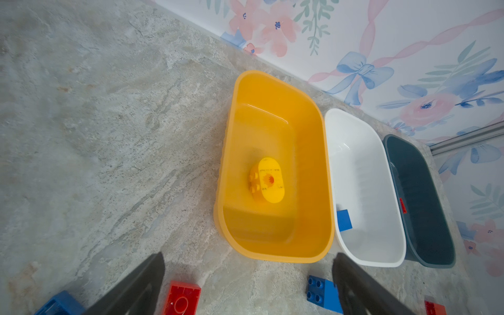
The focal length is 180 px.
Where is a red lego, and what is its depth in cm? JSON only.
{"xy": [182, 298], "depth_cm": 18.2}
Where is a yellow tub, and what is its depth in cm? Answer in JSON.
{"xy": [275, 120], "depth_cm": 33.7}
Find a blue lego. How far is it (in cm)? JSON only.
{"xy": [323, 295], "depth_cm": 23.8}
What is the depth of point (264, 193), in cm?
24.4
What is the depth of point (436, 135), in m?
0.619
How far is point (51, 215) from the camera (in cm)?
17.4
